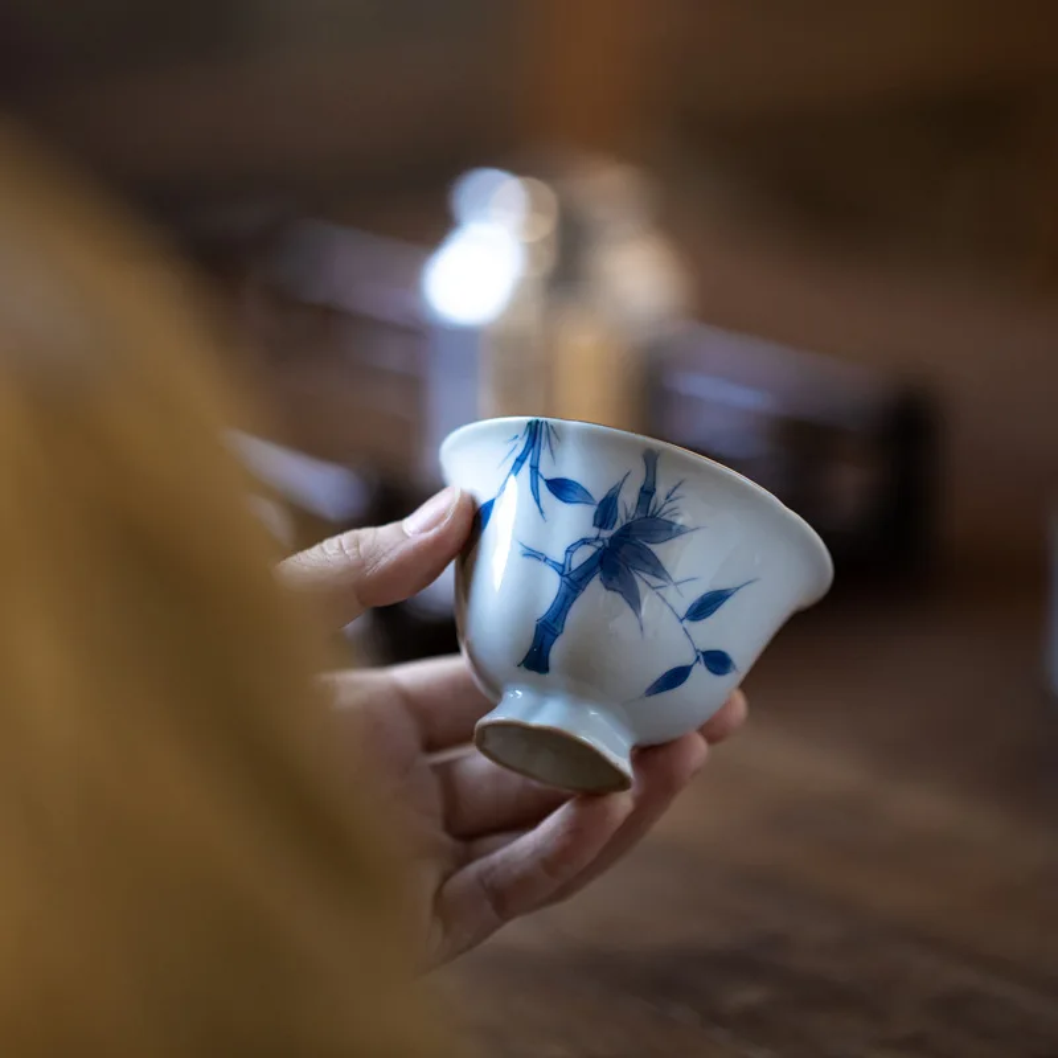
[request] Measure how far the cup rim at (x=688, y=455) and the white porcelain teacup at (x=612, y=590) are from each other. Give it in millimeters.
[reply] approx 29 millimeters
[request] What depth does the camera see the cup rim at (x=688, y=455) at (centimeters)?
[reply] Looks like 35.0 centimeters.
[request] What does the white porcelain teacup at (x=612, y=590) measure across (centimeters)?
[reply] That'd be about 7.1 centimeters.
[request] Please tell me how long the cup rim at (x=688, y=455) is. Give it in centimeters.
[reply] Looks like 7.4 centimeters.
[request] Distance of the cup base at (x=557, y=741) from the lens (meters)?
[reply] 0.374 meters, roughly.
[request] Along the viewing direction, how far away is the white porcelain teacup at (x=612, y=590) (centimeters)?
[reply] I'd say 35.9 centimeters.
